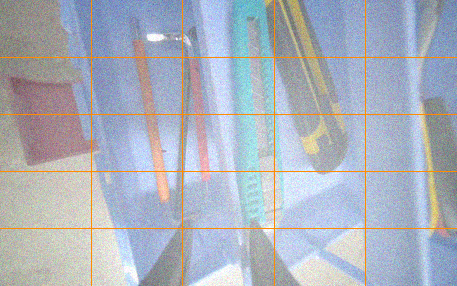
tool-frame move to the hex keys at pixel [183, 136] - left 3.6 centimetres; up 1.3 centimetres; forward 9.0 centimetres
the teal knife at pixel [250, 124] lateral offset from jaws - right 2.2 centimetres
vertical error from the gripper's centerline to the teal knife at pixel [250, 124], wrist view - up 4.7 centimetres
